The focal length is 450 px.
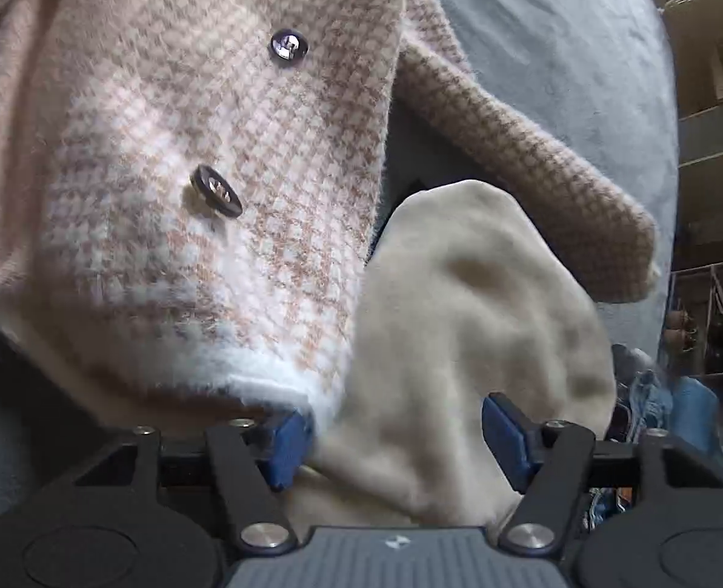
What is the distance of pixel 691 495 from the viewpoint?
5.5cm

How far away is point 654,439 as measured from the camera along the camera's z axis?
78 millimetres

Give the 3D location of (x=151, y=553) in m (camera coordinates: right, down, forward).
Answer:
(-0.030, 0.036, 0.051)

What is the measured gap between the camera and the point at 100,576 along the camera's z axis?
0.146ft

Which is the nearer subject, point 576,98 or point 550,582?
point 550,582

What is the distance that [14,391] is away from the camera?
0.186 metres

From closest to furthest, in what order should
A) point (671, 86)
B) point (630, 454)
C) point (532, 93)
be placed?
point (630, 454), point (532, 93), point (671, 86)

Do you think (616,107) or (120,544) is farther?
(616,107)

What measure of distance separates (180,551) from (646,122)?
2.910 feet

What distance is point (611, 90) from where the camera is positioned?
599 mm

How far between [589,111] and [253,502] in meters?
0.645

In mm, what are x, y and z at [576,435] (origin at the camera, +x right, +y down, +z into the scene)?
(46, 31, 86)

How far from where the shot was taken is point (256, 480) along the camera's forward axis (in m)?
0.073

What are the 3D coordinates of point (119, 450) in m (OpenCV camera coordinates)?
(-0.051, 0.032, 0.081)

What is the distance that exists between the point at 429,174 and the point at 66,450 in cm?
30.8

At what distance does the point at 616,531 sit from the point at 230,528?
57 mm

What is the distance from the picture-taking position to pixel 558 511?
2.34 inches

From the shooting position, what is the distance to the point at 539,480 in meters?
0.069

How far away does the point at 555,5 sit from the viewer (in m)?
0.559

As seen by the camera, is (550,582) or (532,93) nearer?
(550,582)

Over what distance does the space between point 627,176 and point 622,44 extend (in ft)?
1.188

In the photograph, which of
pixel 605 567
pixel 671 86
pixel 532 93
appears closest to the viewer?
pixel 605 567

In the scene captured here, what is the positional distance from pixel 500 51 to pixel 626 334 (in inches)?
15.00
